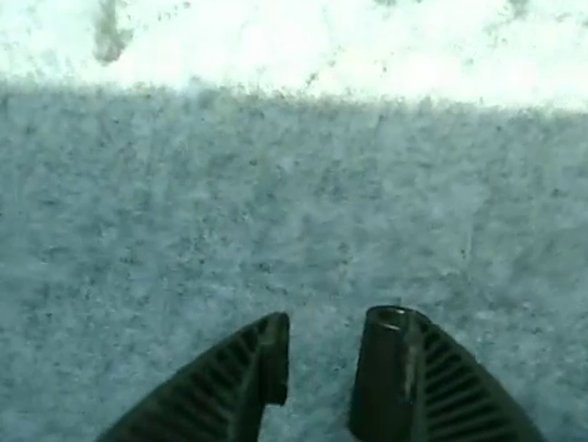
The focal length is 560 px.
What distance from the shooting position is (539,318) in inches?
5.69

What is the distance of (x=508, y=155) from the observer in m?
0.143

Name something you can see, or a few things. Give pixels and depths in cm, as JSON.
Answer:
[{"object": "black sleeve", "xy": [383, 391], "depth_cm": 14.7}]

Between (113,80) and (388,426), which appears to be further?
(113,80)

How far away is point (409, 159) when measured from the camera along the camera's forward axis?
0.151 meters

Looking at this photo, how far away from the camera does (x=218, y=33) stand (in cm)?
16.6

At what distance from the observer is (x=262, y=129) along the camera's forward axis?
0.164 m

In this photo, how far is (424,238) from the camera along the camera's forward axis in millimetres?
152

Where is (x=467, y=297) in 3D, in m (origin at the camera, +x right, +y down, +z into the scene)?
(0.047, 0.021, 0.150)

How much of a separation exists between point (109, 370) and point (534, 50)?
0.161 meters

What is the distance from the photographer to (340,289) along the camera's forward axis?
16.2 centimetres

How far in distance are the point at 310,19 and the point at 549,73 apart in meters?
0.065

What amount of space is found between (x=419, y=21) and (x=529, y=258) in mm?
68

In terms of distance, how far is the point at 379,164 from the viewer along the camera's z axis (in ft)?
0.506

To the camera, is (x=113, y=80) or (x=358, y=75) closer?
(x=358, y=75)

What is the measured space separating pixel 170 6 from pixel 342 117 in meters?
0.062

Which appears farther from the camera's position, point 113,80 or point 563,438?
point 113,80

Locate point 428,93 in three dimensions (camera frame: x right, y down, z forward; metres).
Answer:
(0.036, -0.034, 0.148)
